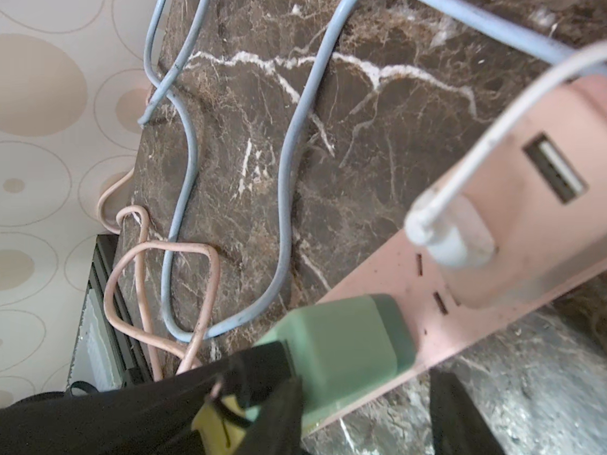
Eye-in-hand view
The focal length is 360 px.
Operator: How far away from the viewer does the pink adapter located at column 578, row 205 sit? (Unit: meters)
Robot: 0.054
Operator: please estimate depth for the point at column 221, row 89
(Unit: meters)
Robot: 0.305
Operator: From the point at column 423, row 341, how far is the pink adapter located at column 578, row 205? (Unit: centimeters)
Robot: 8.5
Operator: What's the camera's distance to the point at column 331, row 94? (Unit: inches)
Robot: 8.0
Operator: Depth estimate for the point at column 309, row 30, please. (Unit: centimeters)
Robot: 21.8
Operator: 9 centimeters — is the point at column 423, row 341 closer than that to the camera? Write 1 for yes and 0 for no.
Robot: 0
